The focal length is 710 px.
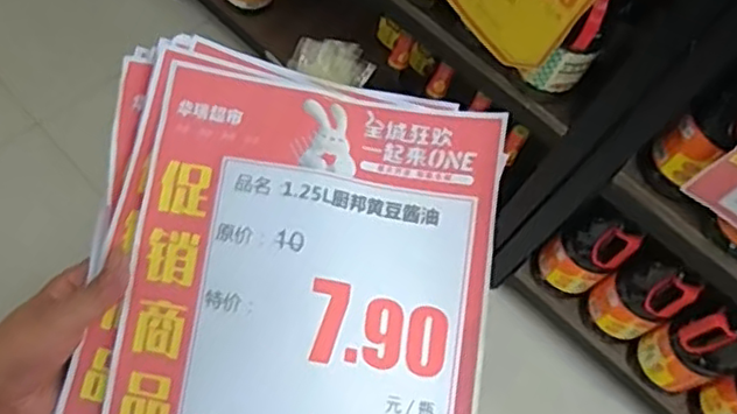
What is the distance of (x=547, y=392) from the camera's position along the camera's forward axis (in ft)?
5.120

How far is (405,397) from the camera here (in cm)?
40.7

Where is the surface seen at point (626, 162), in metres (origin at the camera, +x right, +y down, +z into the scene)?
(0.372, -0.068, 1.092)

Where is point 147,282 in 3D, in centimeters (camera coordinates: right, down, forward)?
(-12.8, 4.3, 40.3)

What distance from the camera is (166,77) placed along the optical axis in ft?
1.271

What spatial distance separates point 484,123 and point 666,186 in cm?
73.2

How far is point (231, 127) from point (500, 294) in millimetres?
1185

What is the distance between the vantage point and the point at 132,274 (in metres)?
0.401

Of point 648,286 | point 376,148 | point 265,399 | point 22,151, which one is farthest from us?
point 22,151

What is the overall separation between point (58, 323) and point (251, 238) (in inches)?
4.56

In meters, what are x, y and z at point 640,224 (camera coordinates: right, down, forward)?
(0.411, 0.023, 1.153)

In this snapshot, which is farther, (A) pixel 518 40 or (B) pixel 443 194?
(A) pixel 518 40

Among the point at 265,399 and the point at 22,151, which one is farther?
the point at 22,151

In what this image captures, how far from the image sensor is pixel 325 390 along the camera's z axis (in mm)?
393

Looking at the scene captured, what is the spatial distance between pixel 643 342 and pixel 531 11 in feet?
2.124

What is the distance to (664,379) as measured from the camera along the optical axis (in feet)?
4.254

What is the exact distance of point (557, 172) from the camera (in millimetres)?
1169

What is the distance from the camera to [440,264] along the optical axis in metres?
0.423

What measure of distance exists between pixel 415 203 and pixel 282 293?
0.095 meters

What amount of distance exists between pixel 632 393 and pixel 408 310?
1.137m

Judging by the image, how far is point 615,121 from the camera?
3.401 feet

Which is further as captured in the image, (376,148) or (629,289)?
(629,289)

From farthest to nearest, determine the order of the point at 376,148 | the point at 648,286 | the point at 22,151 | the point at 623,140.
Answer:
the point at 22,151
the point at 648,286
the point at 623,140
the point at 376,148
